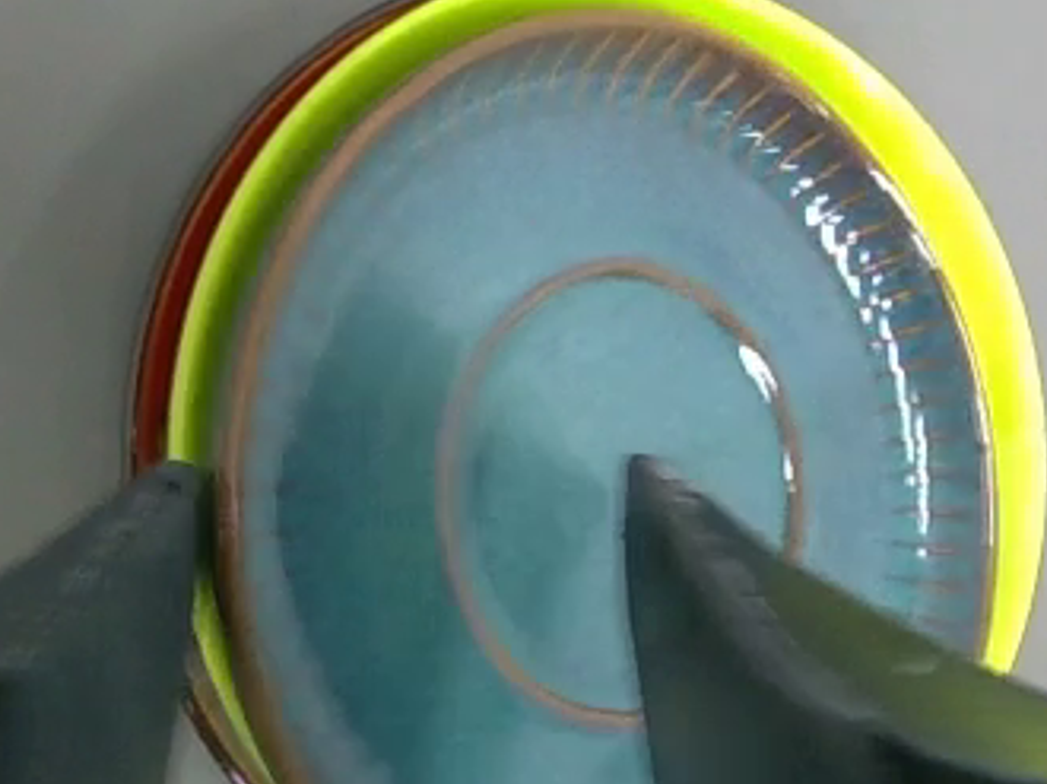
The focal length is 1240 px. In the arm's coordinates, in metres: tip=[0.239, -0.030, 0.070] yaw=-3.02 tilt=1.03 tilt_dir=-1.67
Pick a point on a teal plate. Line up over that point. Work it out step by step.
Teal plate: pixel (598, 245)
Going straight down, the gripper lands at: (367, 488)
Offset right in the picture ≈ 0.038 m
Offset up in the picture ≈ 0.036 m
Picture right, in the arm's axes = (cos(yaw), sin(yaw)) = (cos(-3.02), sin(-3.02)) = (-0.993, -0.121)
Picture up, in the arm's axes = (-sin(yaw), cos(yaw)) = (0.121, -0.993)
Move = offset right × picture right + offset up × picture up = 0.038 × (-0.993, -0.121) + 0.036 × (0.121, -0.993) = (-0.033, -0.040) m
Target = tip + move = (0.239, -0.030) + (-0.033, -0.040) = (0.206, -0.070) m
Length of the move = √((-0.033)² + (-0.040)²) = 0.052 m
Lined up to begin with (within 0.02 m)? 0.052 ≥ 0.02, so no
